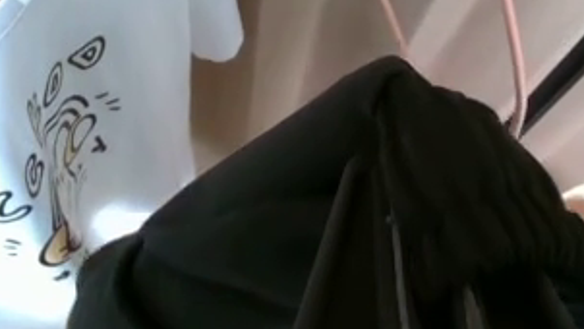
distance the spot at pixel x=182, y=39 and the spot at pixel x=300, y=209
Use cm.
53.7 centimetres
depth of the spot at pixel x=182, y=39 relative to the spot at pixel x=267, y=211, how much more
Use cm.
50.4 centimetres
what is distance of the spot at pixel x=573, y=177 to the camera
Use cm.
141.4 centimetres
